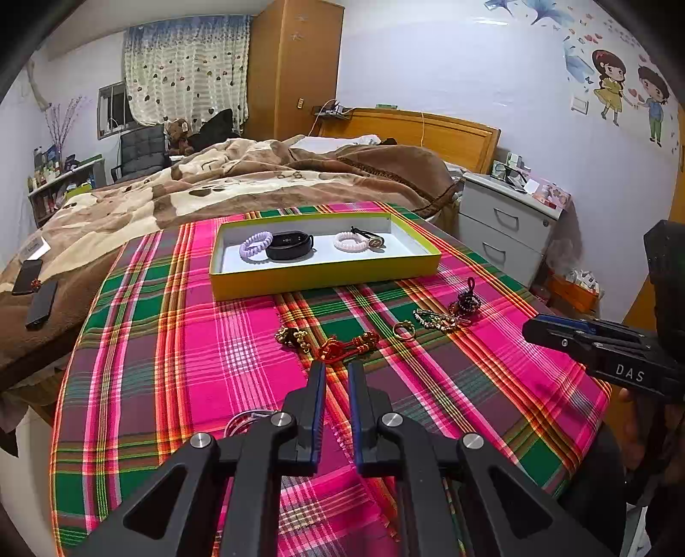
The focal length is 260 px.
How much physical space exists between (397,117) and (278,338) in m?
1.699

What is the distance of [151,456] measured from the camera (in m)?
0.122

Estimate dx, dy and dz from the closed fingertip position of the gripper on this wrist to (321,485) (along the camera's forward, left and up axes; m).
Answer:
(0.001, 0.011, -0.079)

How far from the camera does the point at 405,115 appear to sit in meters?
1.308

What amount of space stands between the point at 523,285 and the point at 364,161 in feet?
2.708

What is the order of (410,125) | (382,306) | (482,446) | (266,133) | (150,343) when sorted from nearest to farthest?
(482,446) < (150,343) < (382,306) < (410,125) < (266,133)

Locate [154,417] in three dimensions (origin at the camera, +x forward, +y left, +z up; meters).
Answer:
(0.146, 0.139, -0.089)

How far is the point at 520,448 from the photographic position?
146 millimetres

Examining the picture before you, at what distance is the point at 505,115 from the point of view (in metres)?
0.907

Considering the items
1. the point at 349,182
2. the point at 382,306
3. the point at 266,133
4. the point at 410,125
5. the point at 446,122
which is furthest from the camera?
the point at 266,133

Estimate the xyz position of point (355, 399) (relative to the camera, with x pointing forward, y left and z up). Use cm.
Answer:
(9.1, -0.6, -3.6)

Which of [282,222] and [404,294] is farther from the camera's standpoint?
[282,222]

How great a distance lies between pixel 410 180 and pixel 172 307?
3.072 feet

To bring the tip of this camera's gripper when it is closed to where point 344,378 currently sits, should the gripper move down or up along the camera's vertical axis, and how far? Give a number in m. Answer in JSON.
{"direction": "down", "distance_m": 0.028}

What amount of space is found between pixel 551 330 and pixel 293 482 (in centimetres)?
20.3

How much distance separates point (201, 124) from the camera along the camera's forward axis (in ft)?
6.179

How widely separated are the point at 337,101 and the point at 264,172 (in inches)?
51.57

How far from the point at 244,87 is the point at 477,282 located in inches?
108.58

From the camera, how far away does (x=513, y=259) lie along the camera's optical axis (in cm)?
81.5

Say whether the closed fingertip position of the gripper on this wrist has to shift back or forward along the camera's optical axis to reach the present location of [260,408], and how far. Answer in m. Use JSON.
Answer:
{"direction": "forward", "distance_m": 0.041}

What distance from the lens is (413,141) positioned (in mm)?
1327

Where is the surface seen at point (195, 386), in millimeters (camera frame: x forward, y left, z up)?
(177, 114, -69)

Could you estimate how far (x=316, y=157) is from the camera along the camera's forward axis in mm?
1237

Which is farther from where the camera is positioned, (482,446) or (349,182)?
(349,182)

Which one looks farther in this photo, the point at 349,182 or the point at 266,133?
the point at 266,133

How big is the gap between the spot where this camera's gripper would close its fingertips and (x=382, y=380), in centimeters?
8.6

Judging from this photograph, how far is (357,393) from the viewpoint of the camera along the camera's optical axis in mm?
93
